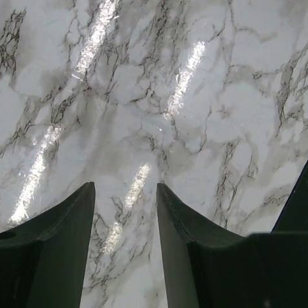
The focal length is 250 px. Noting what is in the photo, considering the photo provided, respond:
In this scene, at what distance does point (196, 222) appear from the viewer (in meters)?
0.089

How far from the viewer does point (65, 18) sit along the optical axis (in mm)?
242

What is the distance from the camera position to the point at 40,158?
25.1 centimetres

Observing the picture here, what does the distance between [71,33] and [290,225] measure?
1.187 ft

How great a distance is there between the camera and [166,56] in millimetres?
276

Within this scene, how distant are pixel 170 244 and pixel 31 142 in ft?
0.695

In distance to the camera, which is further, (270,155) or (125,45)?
(270,155)

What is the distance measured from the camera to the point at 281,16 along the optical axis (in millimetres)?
310

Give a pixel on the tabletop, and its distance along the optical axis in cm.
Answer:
(186,96), 28.7 cm

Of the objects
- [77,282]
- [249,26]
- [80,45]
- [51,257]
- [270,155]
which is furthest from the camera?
[270,155]

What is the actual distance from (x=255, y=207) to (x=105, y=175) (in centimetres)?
19.9

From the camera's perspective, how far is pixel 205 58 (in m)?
0.289

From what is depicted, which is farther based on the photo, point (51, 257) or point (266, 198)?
point (266, 198)

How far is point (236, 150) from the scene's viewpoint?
12.38 inches

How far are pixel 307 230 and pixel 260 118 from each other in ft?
0.578

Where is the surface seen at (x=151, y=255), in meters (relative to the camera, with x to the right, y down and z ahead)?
(-0.004, 0.121, 0.299)

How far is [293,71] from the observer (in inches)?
12.73

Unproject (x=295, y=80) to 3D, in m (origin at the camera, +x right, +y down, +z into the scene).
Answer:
(0.177, -0.092, 0.326)
